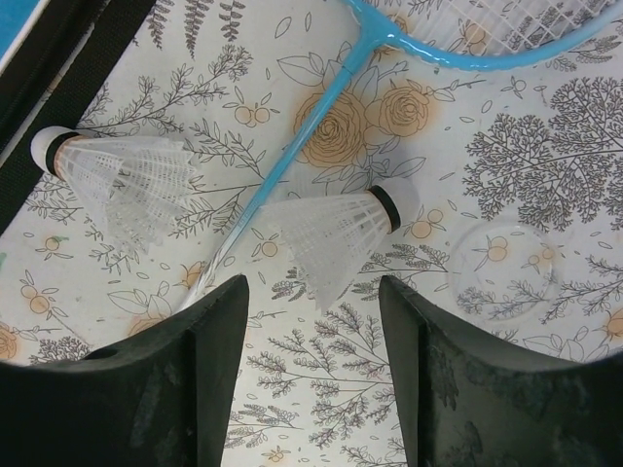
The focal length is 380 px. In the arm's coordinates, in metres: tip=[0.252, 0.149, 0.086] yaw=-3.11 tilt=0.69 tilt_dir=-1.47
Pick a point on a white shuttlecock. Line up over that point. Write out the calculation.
White shuttlecock: pixel (128, 180)
Going straight down, the gripper lands at: (319, 246)
Error right in the picture ≈ -0.109 m
Error up in the picture ≈ 0.039 m
Picture right, in the arm's axes = (cos(yaw), sin(yaw)) = (cos(-3.11), sin(-3.11)) = (-1.000, -0.032)
Picture up, in the arm's axes = (-sin(yaw), cos(yaw)) = (0.032, -1.000)
Move = error right × picture right + error up × picture up = -0.109 × (-1.000, -0.032) + 0.039 × (0.032, -1.000) = (0.110, -0.036) m
Goal = tip + move = (0.252, 0.149) + (0.110, -0.036) = (0.362, 0.113) m
Length of the move = √(0.110² + (-0.036)²) = 0.116 m
Lined up to begin with (within 0.02 m)? 0.116 ≥ 0.02, so no
